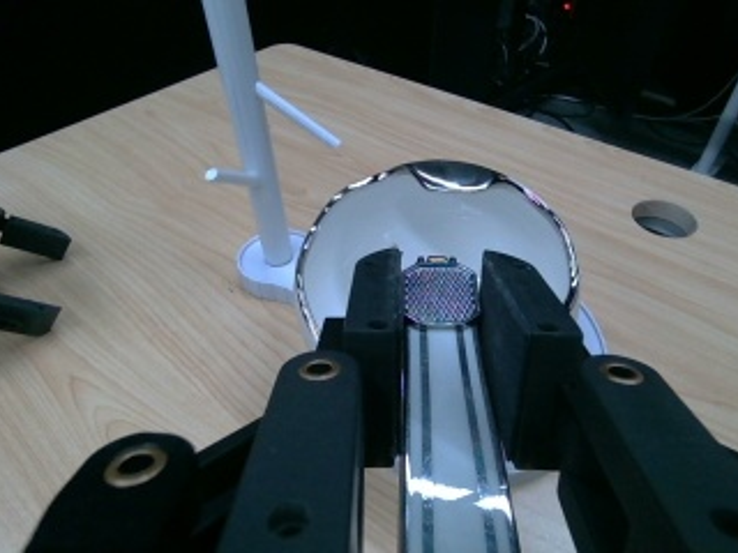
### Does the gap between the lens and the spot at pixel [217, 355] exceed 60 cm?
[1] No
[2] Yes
1

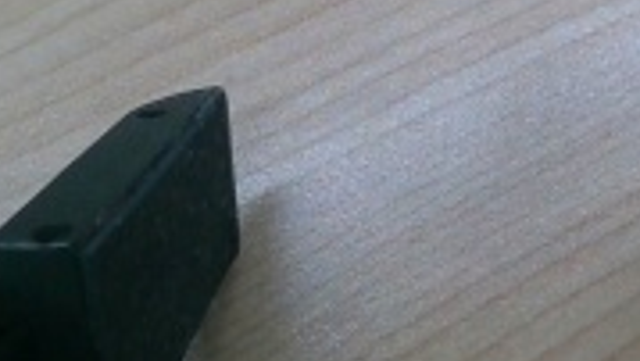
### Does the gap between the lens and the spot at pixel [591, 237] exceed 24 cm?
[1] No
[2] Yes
1

